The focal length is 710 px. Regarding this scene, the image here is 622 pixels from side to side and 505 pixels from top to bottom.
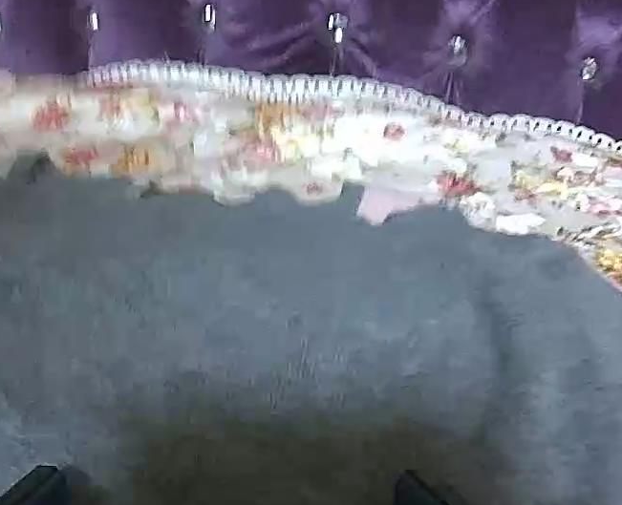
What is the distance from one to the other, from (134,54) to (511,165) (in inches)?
11.85

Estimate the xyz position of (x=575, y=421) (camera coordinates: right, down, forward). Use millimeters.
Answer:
(81, 49, 202)

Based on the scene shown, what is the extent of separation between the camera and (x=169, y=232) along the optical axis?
0.288m

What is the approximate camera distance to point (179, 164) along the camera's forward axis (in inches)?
14.46

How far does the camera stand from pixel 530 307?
0.822 ft

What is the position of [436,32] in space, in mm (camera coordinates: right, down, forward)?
(89, -154, 480)

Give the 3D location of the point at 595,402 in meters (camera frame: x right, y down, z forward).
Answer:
(0.090, 0.045, 0.209)

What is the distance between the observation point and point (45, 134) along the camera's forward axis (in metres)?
0.398

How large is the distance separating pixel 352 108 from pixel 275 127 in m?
0.053

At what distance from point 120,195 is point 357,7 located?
25.0cm

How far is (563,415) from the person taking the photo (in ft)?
0.669

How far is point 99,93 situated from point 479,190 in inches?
9.62

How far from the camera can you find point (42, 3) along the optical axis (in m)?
0.529

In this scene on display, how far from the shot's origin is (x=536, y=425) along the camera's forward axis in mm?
200

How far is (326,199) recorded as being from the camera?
13.42 inches

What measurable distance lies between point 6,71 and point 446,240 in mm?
426

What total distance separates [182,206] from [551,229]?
0.176 metres

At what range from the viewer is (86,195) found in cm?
31.7
